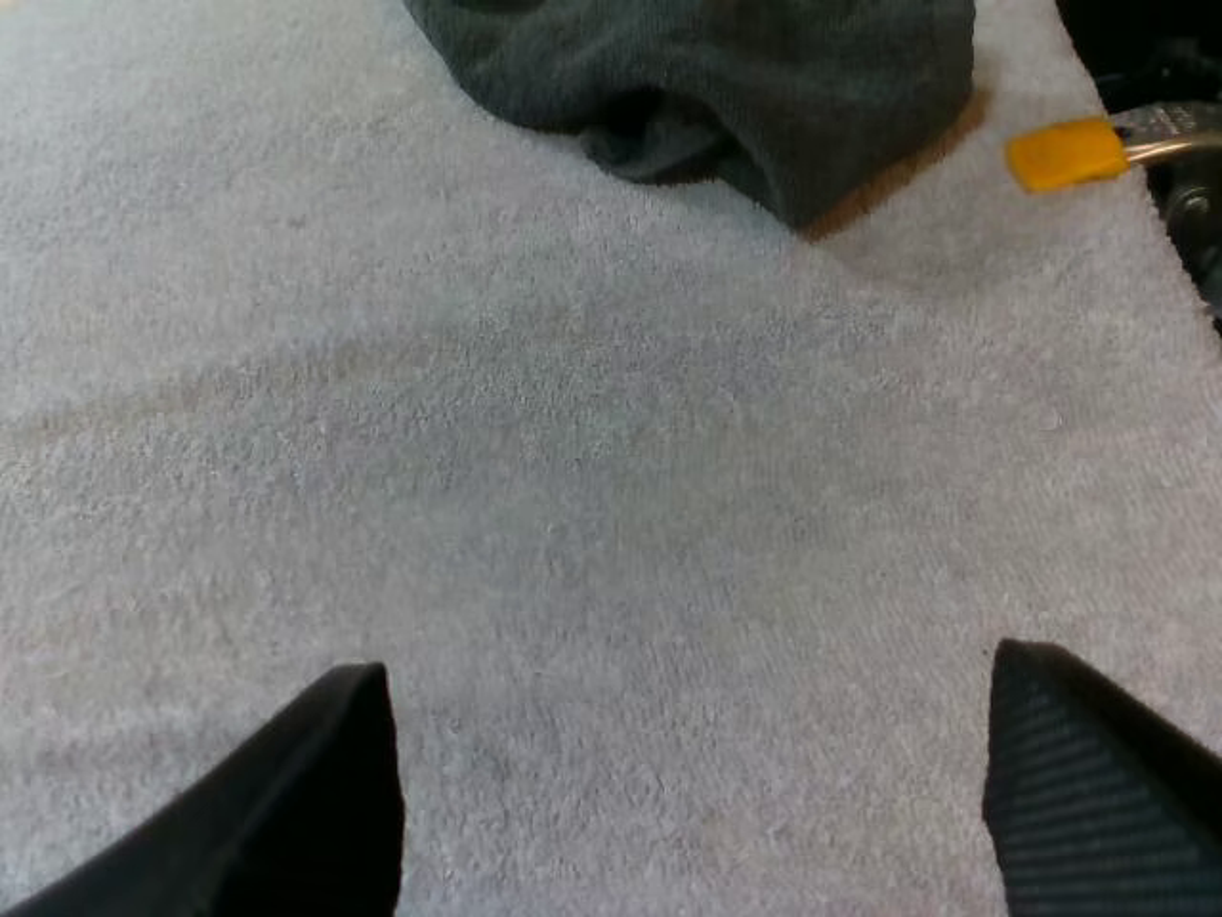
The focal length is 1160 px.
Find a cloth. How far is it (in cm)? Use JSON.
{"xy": [791, 100], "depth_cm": 38.3}
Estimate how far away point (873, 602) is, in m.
0.308
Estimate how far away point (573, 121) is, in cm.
44.1
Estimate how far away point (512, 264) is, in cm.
41.6
